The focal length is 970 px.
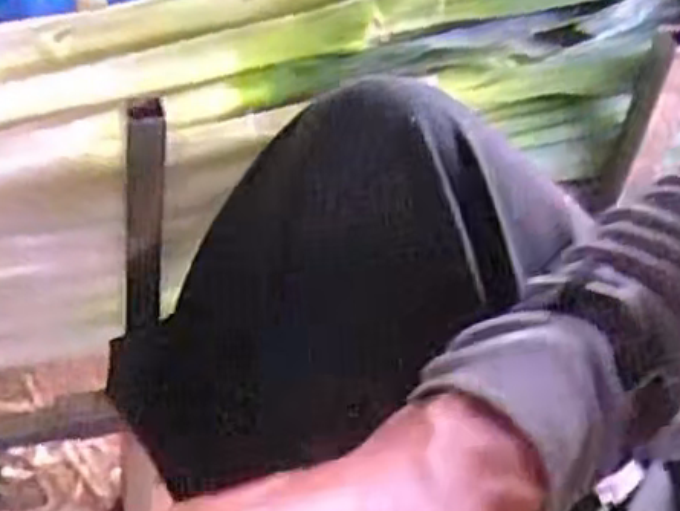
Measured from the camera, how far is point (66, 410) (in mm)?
695

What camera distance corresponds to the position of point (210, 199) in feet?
2.146

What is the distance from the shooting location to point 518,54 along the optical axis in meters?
0.657

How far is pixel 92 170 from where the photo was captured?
23.94 inches

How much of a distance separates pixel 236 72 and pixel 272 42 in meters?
0.033

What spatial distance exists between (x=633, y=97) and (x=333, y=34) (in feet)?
0.705

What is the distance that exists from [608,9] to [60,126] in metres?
0.384

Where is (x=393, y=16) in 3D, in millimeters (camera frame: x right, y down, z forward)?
(36, -167, 671)

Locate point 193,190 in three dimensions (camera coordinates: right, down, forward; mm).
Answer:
(-99, -44, 643)

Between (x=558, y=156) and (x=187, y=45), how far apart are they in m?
0.274

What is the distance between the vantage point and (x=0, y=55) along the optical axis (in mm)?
706

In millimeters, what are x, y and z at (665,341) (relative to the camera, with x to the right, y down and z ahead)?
(107, 28, 331)

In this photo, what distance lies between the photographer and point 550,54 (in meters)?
0.665

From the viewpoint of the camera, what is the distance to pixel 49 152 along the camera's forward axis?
2.020ft

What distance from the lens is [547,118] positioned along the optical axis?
0.687 m

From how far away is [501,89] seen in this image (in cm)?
65.4
